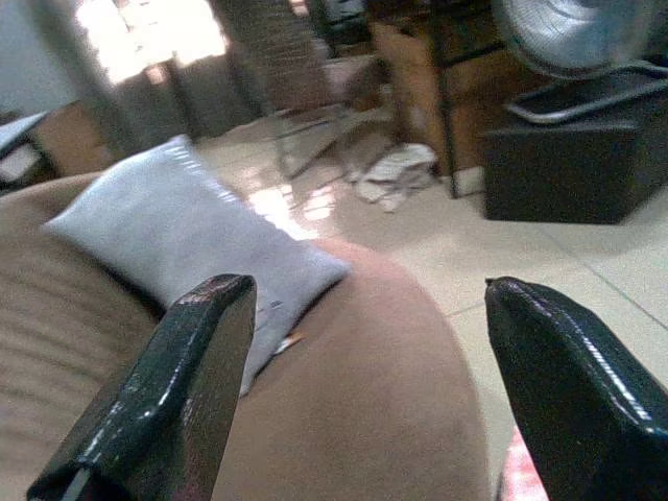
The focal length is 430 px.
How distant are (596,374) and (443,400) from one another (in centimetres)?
50.0

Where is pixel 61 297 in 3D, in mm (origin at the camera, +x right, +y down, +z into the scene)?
(-416, 70, 639)

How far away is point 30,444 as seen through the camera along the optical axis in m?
0.487

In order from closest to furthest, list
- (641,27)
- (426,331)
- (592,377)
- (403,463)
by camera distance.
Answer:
1. (592,377)
2. (403,463)
3. (426,331)
4. (641,27)

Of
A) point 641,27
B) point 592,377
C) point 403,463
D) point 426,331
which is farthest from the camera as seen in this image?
point 641,27

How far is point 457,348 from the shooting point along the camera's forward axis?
1.992 ft

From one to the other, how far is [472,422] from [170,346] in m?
0.520

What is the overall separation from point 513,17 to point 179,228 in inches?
37.48

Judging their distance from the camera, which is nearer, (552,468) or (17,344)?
(552,468)

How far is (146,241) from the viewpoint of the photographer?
0.630 meters

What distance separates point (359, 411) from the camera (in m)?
0.531

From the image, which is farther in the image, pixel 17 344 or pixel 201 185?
pixel 201 185

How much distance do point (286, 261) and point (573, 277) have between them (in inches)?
30.93

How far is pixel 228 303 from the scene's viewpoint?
0.079 meters

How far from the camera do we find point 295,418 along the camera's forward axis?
0.551 meters

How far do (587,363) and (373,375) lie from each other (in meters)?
0.519

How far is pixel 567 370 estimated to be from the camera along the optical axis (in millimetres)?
70

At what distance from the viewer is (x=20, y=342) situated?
21.92 inches

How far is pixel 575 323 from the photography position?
7.4 cm

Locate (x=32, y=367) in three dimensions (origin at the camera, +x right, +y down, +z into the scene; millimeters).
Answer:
(-392, 150, 548)

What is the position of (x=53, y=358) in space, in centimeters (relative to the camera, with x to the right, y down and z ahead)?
(-38.6, 14.6, 57.9)

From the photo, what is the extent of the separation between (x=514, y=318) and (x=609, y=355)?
0.024 meters

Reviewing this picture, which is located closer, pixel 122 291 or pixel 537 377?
pixel 537 377
